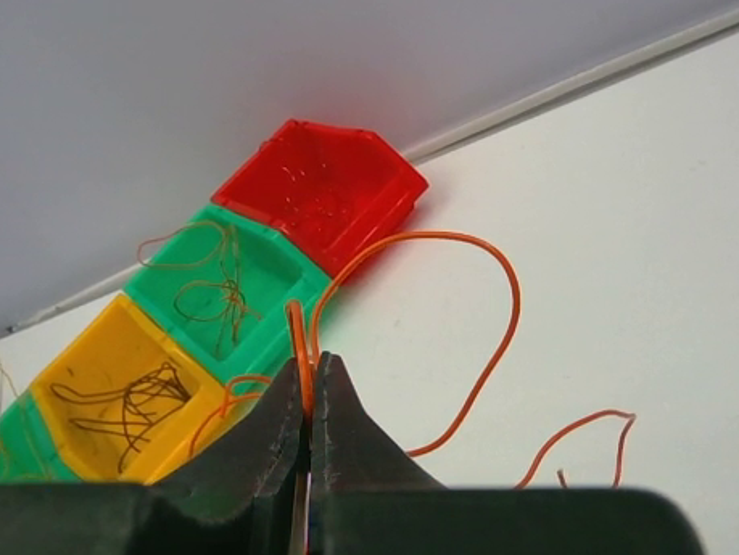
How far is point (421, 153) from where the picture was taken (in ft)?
2.11

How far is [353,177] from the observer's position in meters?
0.62

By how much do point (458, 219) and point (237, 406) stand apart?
23.7cm

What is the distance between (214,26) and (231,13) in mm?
21

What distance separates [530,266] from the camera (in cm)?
46.6

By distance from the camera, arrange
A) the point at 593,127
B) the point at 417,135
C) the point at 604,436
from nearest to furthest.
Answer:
1. the point at 604,436
2. the point at 593,127
3. the point at 417,135

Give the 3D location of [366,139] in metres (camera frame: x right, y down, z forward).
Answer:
(-0.003, -0.119, 0.551)

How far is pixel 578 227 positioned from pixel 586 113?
13.2 cm

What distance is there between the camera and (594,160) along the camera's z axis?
0.51 metres

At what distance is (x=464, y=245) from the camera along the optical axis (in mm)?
514

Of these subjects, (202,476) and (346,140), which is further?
(346,140)

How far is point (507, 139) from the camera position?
1.894 feet

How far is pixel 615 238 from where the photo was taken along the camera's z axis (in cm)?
44.4

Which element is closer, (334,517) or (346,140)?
(334,517)

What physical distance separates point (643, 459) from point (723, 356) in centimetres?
7.4

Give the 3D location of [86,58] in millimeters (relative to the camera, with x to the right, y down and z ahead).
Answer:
(-274, -212, 603)

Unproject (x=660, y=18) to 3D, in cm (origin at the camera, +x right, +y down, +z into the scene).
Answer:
(24.9, -22.2, 55.8)

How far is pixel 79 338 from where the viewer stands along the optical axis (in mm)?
570

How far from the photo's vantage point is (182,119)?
649 millimetres

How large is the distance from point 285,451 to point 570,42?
0.57 meters

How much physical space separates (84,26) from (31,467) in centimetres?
41.1

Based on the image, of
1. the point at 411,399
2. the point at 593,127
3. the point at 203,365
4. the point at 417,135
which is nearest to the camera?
the point at 411,399

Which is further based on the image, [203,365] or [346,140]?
[346,140]
